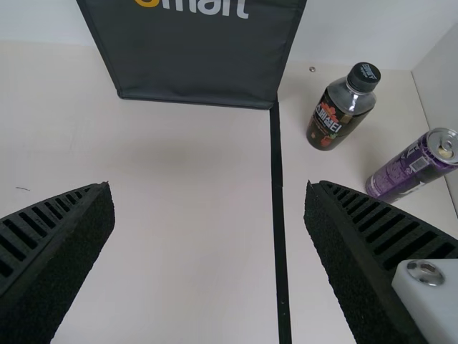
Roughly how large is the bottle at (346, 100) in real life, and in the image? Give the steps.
Actual size ≈ 16.3 cm
Opposite edges: (309, 142), (376, 68)
Size in the image = √((376 − 309)² + (142 − 68)²) = 100 px
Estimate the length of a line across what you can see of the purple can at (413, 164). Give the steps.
Actual size ≈ 5.6 cm
Opposite edges: (405, 149), (424, 185)
Size in the image = √((424 − 405)² + (185 − 149)²) = 41 px
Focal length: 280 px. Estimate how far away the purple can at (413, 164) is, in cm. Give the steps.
Distance = focal length × actual size / size in the image = 280 × 5.6 / 41 = 38.2 cm
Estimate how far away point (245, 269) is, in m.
0.415
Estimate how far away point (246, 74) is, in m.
0.469
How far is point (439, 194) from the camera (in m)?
0.494
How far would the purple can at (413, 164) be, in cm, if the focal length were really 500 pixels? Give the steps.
Distance = focal length × actual size / size in the image = 500 × 5.6 / 41 = 68.3 cm
